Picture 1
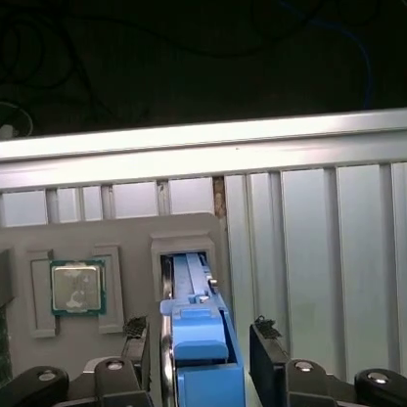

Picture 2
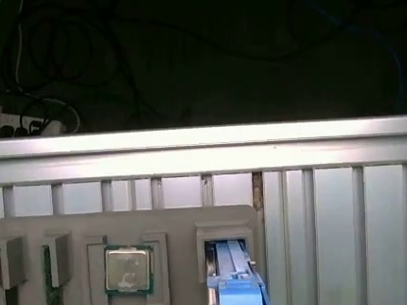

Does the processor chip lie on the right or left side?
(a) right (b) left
(b)
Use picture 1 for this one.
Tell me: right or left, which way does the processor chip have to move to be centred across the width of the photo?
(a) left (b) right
(b)
